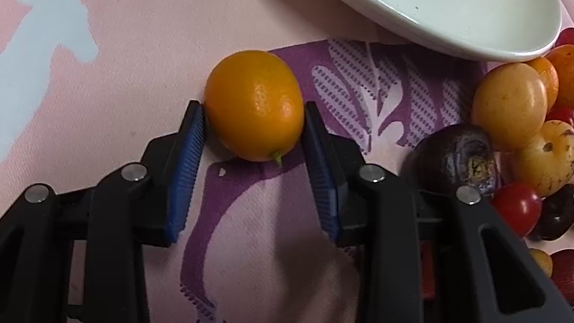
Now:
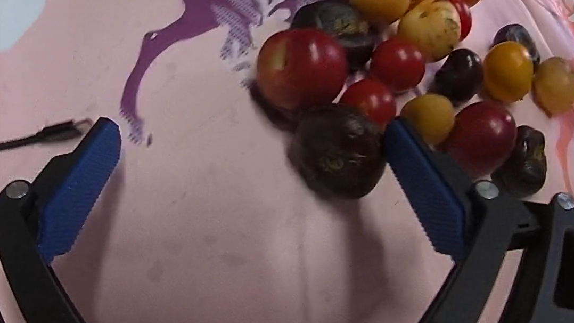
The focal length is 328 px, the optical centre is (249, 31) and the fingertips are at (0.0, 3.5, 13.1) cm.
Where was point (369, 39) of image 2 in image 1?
[492, 181]
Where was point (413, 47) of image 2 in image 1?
[533, 191]
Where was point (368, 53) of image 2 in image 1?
[490, 204]
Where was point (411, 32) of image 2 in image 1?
[534, 172]
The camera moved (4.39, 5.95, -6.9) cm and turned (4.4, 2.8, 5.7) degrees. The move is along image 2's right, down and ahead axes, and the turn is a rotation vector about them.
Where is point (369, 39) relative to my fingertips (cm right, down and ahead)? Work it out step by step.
Same point in image 1: (492, 181)
Lens distortion: too large to triangulate
Estimated depth ≈ 17.0 cm
Right of the camera ≈ 6.5 cm
Down from the camera ≈ 0.4 cm
Offset = (right, down, depth) - fingertips = (6.5, 0.4, 17.0) - (0.0, 3.5, 13.1) = (6.5, -3.1, 3.9) cm
If I closed now, would that point be between the fingertips? no
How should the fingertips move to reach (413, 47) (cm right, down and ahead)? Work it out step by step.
Same point in image 1: (533, 191)
Lens distortion: too large to triangulate
Estimated depth ≈ 15.7 cm
Right of the camera ≈ 8.6 cm
Down from the camera ≈ 0.8 cm
Offset = (right, down, depth) - fingertips = (8.6, 0.8, 15.7) - (0.0, 3.5, 13.1) = (8.6, -2.7, 2.6) cm
If I closed now, would that point be between the fingertips? no
